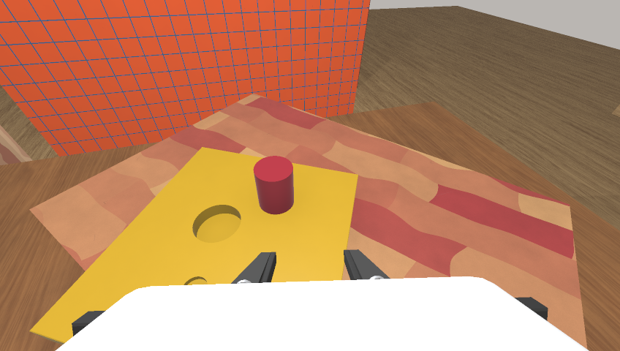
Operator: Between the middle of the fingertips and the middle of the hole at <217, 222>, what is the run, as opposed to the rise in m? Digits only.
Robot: 0.12
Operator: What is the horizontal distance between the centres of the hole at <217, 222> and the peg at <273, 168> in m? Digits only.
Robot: 0.06
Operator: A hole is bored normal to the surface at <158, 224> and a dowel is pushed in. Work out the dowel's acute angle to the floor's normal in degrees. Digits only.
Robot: 0
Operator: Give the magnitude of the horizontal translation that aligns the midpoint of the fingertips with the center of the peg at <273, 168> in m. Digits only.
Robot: 0.11
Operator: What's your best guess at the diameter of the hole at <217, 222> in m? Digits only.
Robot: 0.04
